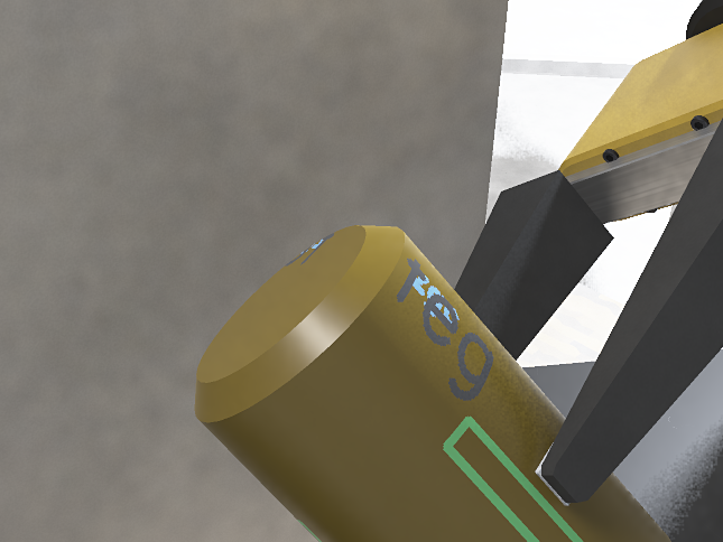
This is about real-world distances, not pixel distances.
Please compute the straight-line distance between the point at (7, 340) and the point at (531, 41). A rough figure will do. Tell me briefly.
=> Somewhere around 1332 millimetres.
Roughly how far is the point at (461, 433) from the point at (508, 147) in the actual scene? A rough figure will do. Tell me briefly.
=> Best guess: 2142 millimetres.
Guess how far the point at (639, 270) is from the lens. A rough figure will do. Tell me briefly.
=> About 1948 millimetres.
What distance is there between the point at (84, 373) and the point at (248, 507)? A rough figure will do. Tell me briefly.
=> Around 121 millimetres.
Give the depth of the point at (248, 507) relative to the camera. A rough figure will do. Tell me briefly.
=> Roughly 465 millimetres from the viewpoint.
